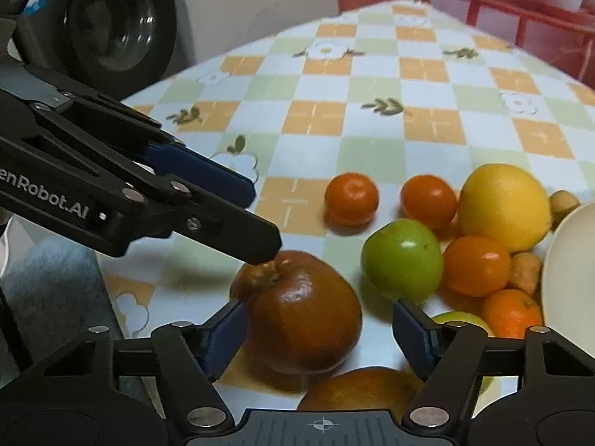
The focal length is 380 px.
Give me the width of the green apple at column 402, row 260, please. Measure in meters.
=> Best guess: 0.046 m.
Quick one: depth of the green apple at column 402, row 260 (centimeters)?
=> Depth: 19.2 cm.
